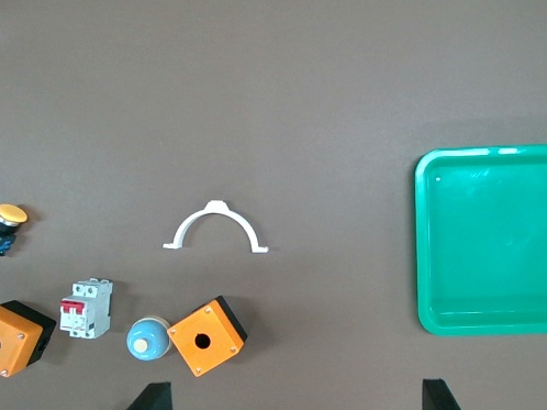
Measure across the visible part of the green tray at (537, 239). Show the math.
Real span ≈ 26.2 cm
Edges: (534, 145), (540, 332)
Span in pixels = √((540 − 534)² + (332 − 145)²) = 187 px
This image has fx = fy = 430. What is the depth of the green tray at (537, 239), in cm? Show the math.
Depth = focal length × real span ÷ span in pixels = 430 × 26.2 ÷ 187 = 60.2 cm
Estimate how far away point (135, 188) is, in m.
0.63
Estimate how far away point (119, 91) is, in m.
0.62
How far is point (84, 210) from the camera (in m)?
0.63
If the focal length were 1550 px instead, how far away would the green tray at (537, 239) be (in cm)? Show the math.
Depth = focal length × real span ÷ span in pixels = 1550 × 26.2 ÷ 187 = 217.2 cm
